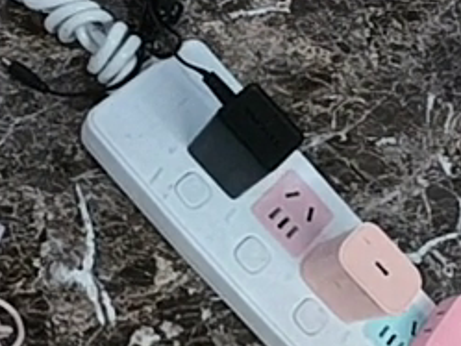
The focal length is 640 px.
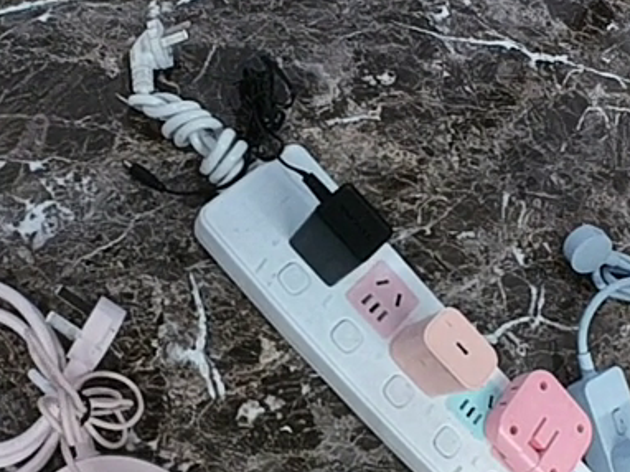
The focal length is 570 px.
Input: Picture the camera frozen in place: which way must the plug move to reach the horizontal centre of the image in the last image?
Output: Left.
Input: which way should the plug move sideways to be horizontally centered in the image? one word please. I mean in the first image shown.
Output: Left.
